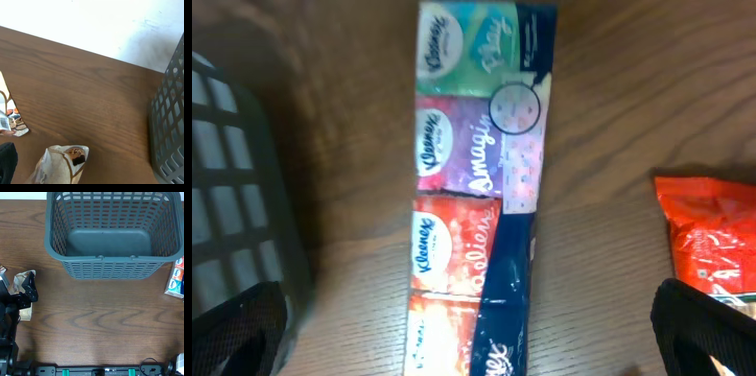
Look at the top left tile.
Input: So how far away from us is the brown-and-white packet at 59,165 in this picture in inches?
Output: 10.6 in
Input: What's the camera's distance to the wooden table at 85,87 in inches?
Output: 18.5 in
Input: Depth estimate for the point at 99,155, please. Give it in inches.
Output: 13.3 in
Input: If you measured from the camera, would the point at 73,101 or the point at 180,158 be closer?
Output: The point at 180,158
